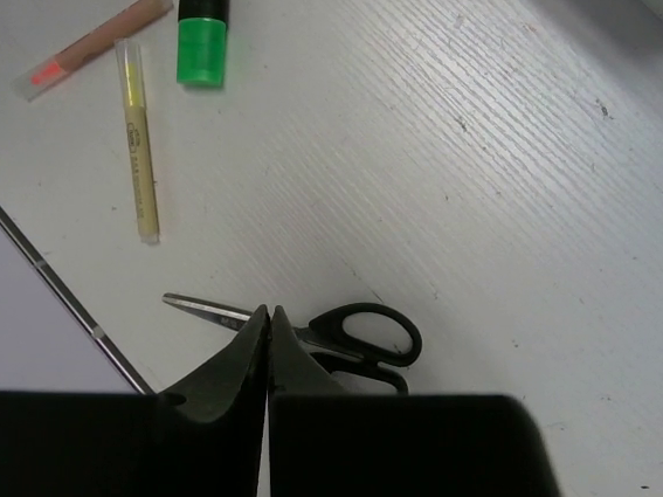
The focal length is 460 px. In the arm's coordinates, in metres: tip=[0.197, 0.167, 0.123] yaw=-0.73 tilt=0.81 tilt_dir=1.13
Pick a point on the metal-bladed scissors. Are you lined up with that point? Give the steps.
Metal-bladed scissors: pixel (326, 335)
Going straight down, the gripper lands at: (335, 273)
Offset right in the image ≈ -0.004 m
Offset up in the image ≈ -0.034 m
Image right, in the arm's axes = (cos(yaw), sin(yaw)) = (cos(-0.73), sin(-0.73)) = (0.745, -0.667)
Image up, in the arm's axes = (-sin(yaw), cos(yaw)) = (0.667, 0.745)
Move = offset right * image right + offset up * image up = -0.004 * (0.745, -0.667) + (-0.034) * (0.667, 0.745) = (-0.026, -0.023) m
Goal = tip + move = (0.197, 0.167) + (-0.026, -0.023) = (0.171, 0.144) m
Length of the move = sqrt((-0.026)^2 + (-0.023)^2) = 0.035 m
Lined up (within 0.02 m)? 0.035 >= 0.02, so no
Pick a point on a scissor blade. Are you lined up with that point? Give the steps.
Scissor blade: pixel (230, 317)
Going straight down, the gripper lands at: (335, 273)
Offset right in the image ≈ -0.063 m
Offset up in the image ≈ -0.030 m
Image right, in the arm's axes = (cos(yaw), sin(yaw)) = (cos(-0.73), sin(-0.73)) = (0.745, -0.667)
Image up, in the arm's axes = (-sin(yaw), cos(yaw)) = (0.667, 0.745)
Move = offset right * image right + offset up * image up = -0.063 * (0.745, -0.667) + (-0.030) * (0.667, 0.745) = (-0.067, 0.020) m
Goal = tip + move = (0.197, 0.167) + (-0.067, 0.020) = (0.130, 0.187) m
Length of the move = sqrt((-0.067)^2 + 0.020^2) = 0.070 m
Lined up (within 0.02 m)? 0.070 >= 0.02, so no
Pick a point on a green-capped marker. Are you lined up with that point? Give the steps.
Green-capped marker: pixel (207, 26)
Going straight down, the gripper lands at: (335, 273)
Offset right in the image ≈ -0.068 m
Offset up in the image ≈ 0.131 m
Image right, in the arm's axes = (cos(yaw), sin(yaw)) = (cos(-0.73), sin(-0.73)) = (0.745, -0.667)
Image up, in the arm's axes = (-sin(yaw), cos(yaw)) = (0.667, 0.745)
Move = offset right * image right + offset up * image up = -0.068 * (0.745, -0.667) + 0.131 * (0.667, 0.745) = (0.037, 0.143) m
Goal = tip + move = (0.197, 0.167) + (0.037, 0.143) = (0.234, 0.310) m
Length of the move = sqrt(0.037^2 + 0.143^2) = 0.148 m
Lined up (within 0.02 m)? 0.148 >= 0.02, so no
